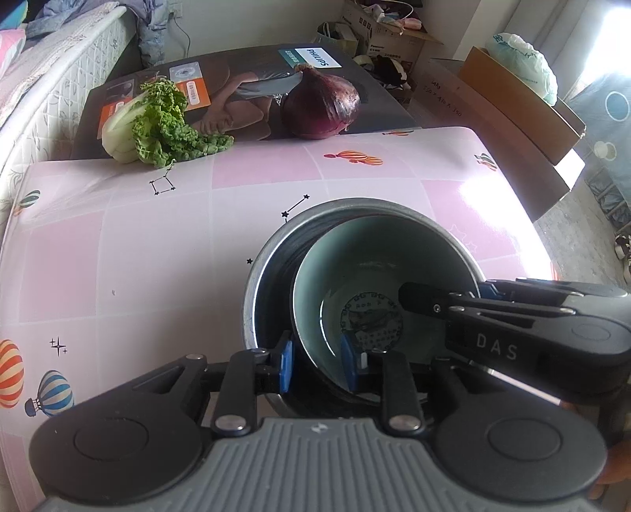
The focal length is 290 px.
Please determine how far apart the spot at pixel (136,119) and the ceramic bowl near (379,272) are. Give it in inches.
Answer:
approx. 11.8 inches
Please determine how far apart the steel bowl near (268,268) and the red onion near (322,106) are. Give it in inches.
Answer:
approx. 9.2 inches
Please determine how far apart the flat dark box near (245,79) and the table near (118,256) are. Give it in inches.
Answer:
approx. 14.9 inches
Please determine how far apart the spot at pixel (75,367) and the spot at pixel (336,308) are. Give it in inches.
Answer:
approx. 8.0 inches
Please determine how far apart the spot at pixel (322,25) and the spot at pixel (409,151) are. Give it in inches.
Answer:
approx. 50.8 inches
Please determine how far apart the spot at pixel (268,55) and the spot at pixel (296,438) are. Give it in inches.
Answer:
approx. 24.4 inches
